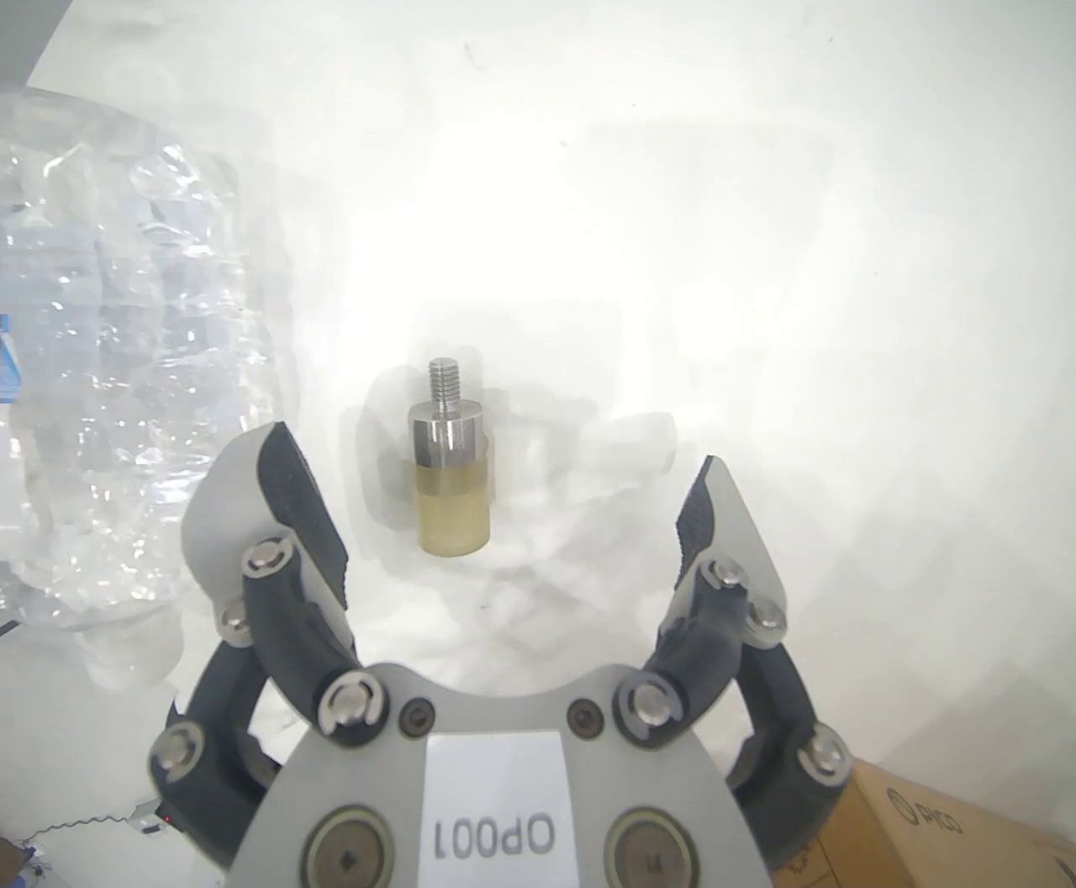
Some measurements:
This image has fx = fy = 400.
Tell me the width of the small amber vial in the real world. Answer: 0.9 inches
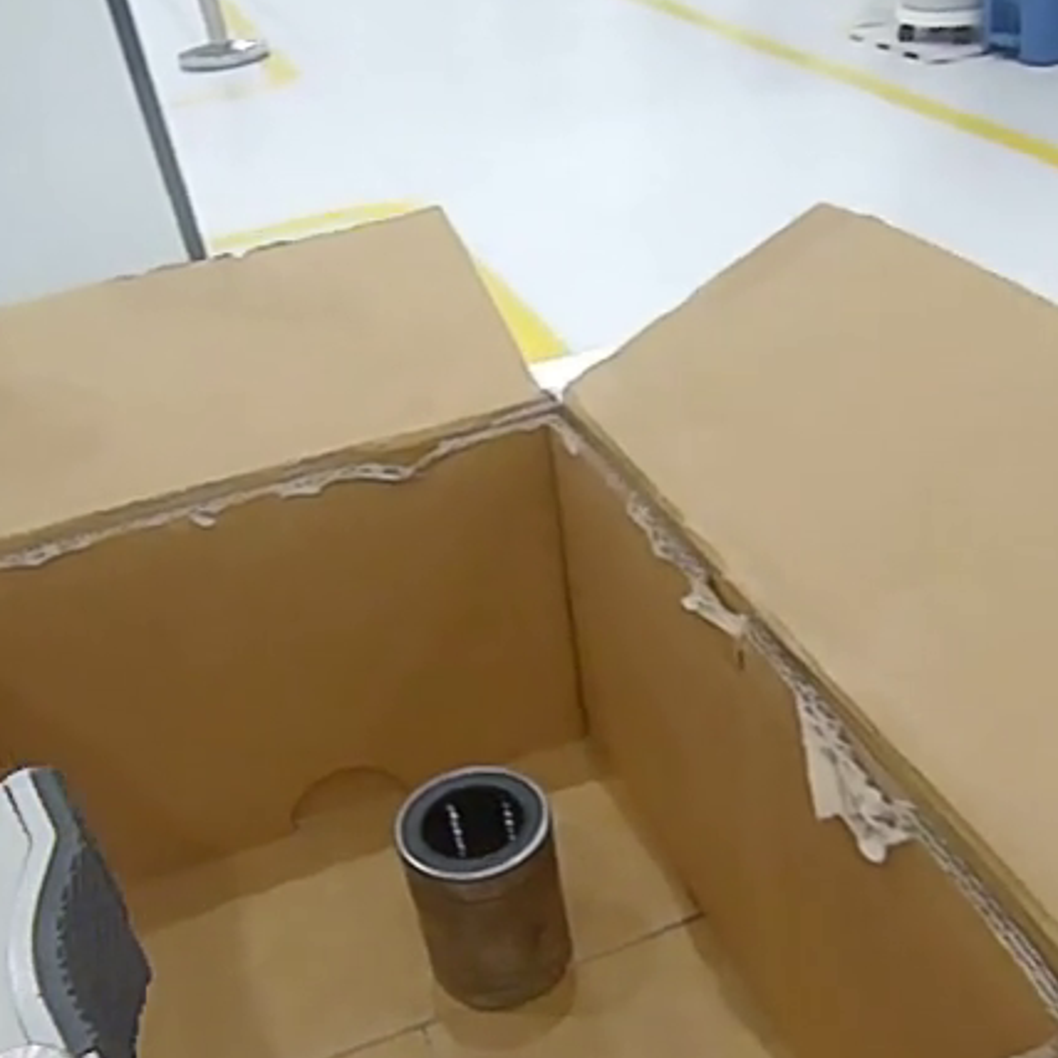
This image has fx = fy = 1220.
Tell me the width of the cylinder in the real world. Answer: 1.8 inches
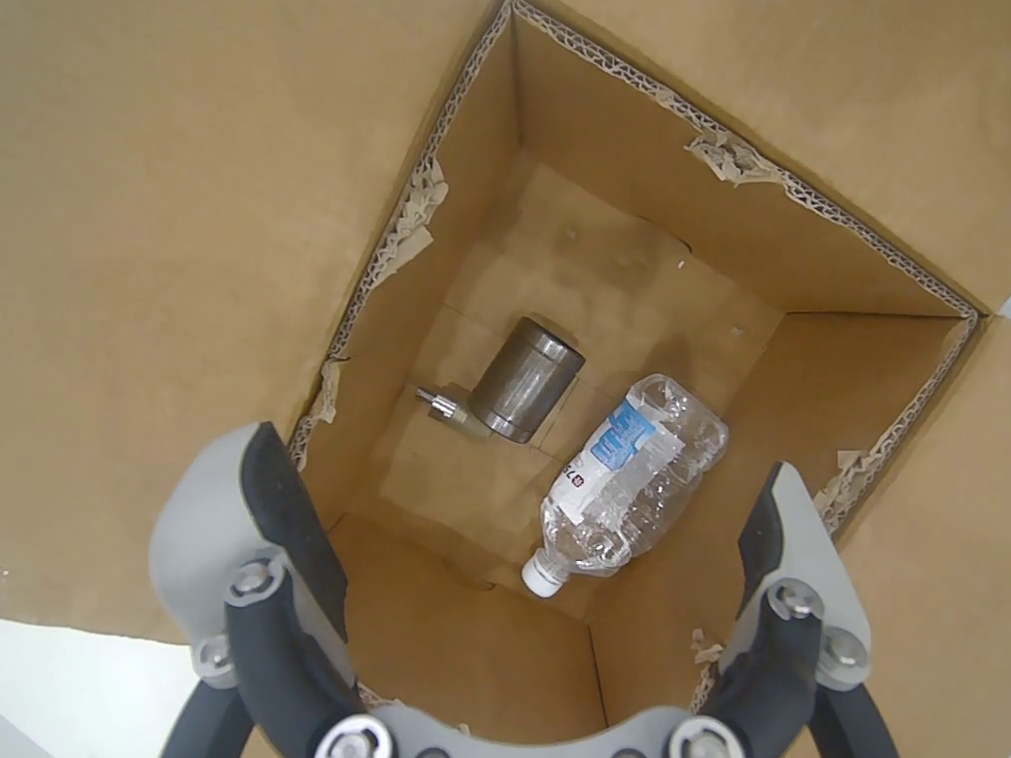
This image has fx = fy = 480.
Tell me the width of the metal cylinder in the real world. Answer: 1.9 inches
